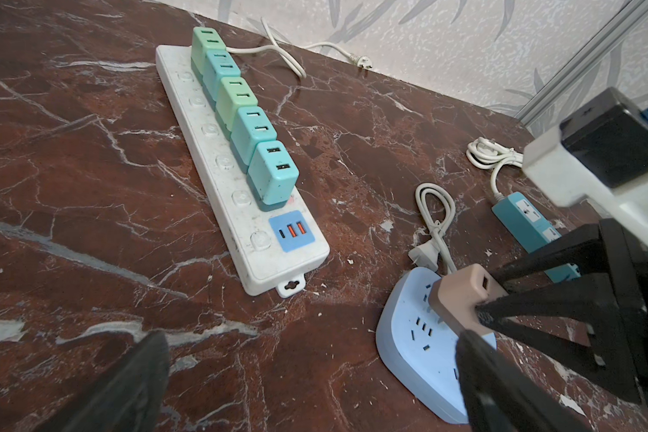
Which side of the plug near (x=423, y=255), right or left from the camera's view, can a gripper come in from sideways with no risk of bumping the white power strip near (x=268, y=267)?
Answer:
right
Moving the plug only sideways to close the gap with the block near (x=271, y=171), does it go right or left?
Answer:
left
